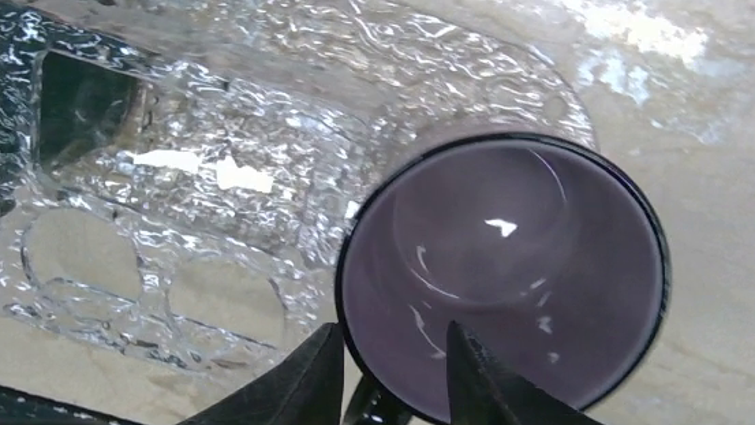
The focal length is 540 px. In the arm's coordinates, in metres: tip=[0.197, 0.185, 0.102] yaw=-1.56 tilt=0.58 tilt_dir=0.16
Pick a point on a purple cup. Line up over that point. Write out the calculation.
Purple cup: at (516, 235)
Going straight down, the gripper lands at: (413, 255)
Offset right in the picture ≈ 0.042 m
Offset up in the picture ≈ 0.011 m
Picture right, in the arm's axes = (cos(yaw), sin(yaw)) = (cos(-1.56), sin(-1.56)) = (0.011, -1.000)
Picture up, in the arm's axes = (-sin(yaw), cos(yaw)) = (1.000, 0.011)
Move = offset right × picture right + offset up × picture up = 0.042 × (0.011, -1.000) + 0.011 × (1.000, 0.011) = (0.011, -0.042) m
Target = tip + move = (0.197, 0.185) + (0.011, -0.042) = (0.208, 0.143) m
Distance to move = √(0.011² + (-0.042)²) = 0.043 m
Lined up before moving (within 0.02 m)? 0.043 ≥ 0.02, so no
